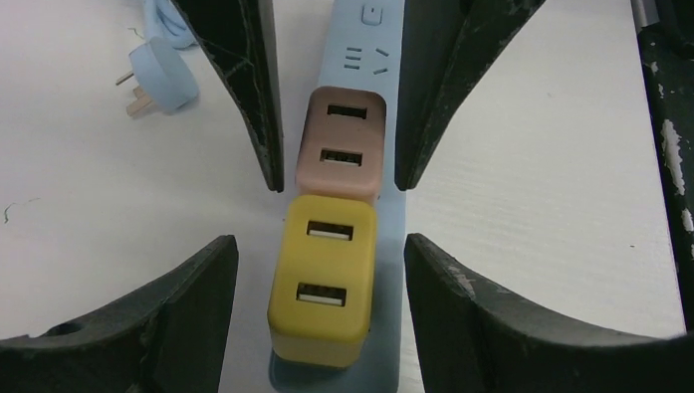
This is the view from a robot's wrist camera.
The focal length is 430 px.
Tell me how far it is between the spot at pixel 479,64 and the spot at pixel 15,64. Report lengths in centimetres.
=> 28.6 cm
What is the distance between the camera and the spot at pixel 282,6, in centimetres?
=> 28.2 cm
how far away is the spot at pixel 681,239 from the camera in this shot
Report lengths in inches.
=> 7.9 in
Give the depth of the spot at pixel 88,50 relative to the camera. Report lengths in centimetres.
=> 26.1 cm
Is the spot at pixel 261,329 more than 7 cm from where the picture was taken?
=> yes
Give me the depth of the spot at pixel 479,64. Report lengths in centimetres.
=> 10.4 cm
